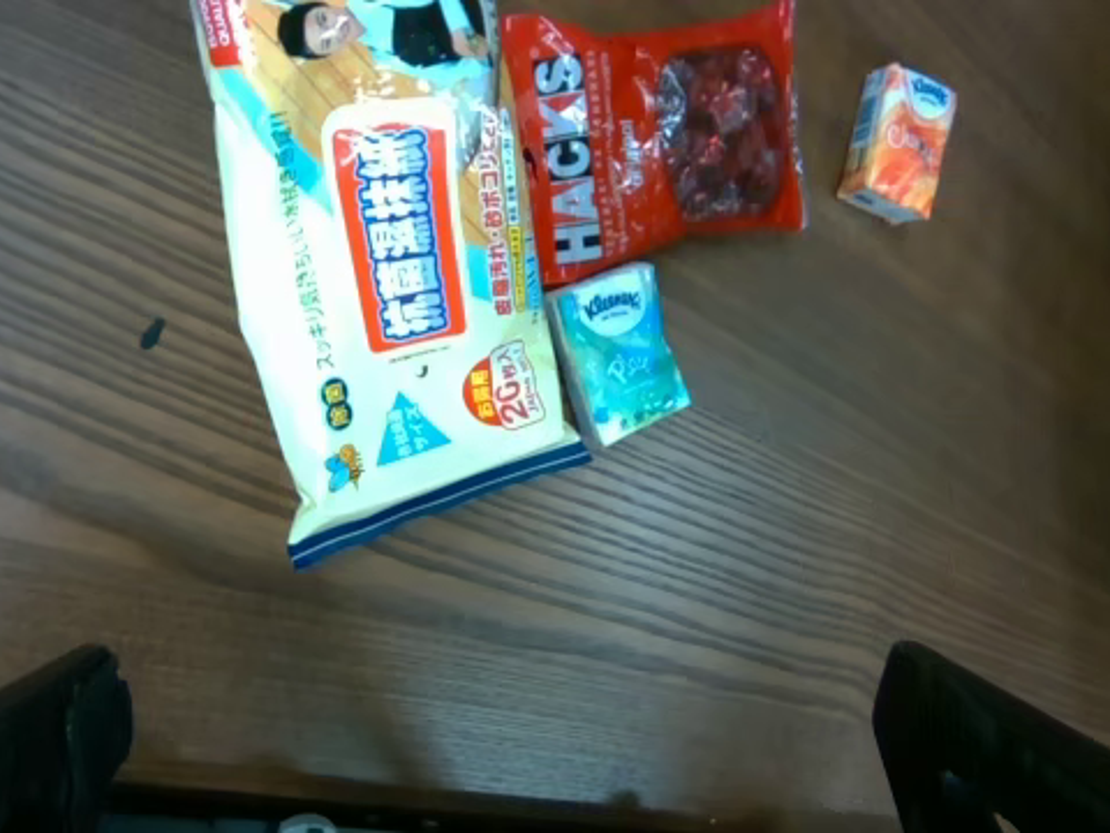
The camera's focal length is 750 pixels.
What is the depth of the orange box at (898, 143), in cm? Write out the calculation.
Physical size ~ 5.2 cm
Edges: (855, 133), (942, 155)
Size in the image = sqrt((942 - 855)**2 + (155 - 133)**2) = 90 px
Depth = focal length * physical size / size in the image = 750 * 5.2 / 90 = 43.3 cm
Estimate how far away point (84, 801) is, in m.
0.086
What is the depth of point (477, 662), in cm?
35.6
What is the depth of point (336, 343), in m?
0.283
